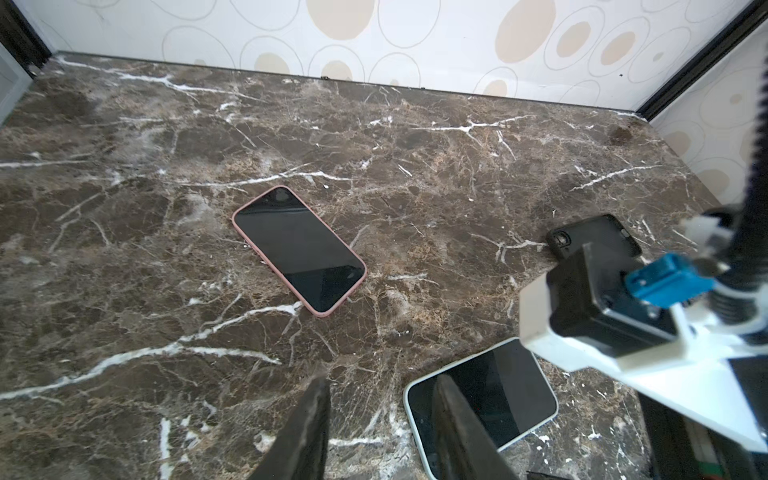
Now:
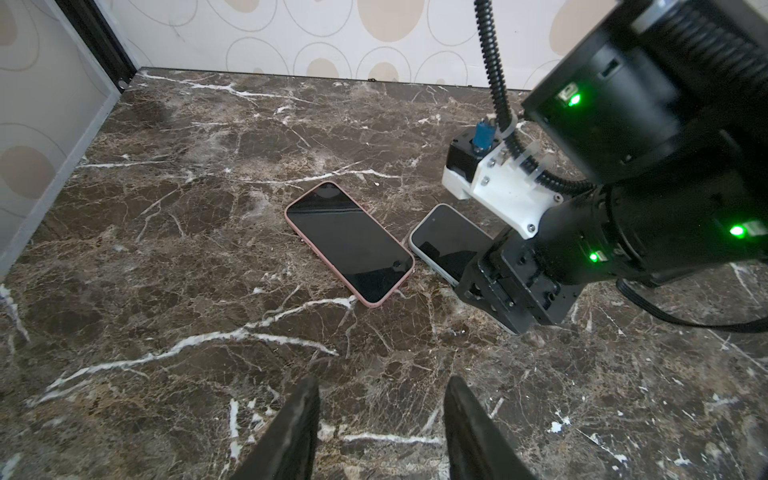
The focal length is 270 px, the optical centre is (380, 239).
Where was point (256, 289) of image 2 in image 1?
[192, 300]
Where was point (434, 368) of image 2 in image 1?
[378, 369]
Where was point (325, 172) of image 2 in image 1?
[272, 174]
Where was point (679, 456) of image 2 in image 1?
[592, 431]
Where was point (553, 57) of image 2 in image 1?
[499, 64]
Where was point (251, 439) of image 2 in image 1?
[184, 459]
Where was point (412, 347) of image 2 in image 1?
[357, 350]
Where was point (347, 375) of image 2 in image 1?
[290, 383]
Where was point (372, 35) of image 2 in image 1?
[323, 32]
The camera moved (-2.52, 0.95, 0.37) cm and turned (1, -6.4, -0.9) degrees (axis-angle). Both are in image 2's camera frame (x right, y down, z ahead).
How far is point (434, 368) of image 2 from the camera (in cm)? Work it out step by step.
In image 1: (378, 369)
Lens distortion: small, but non-square pixels can throw off triangulation
Estimated depth ~ 25.2 cm
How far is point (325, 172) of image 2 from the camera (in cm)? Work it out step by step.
In image 1: (272, 174)
Lens distortion: small
Corrected for the turn = (272, 174) rotated by (-1, 6.4, 0.9) degrees = (307, 180)
Parallax in x = 307 - 325 = -18 px
Pixels from centre = 307 - 380 = -73 px
Depth = (focal length * move right - pixels from centre * move ahead) / parallax = (270 * (-2.52) - (-73) * 0.37) / (-18) = (-680.4 - (-27.01)) / (-18) = -653.39 / (-18) = 36.3 cm
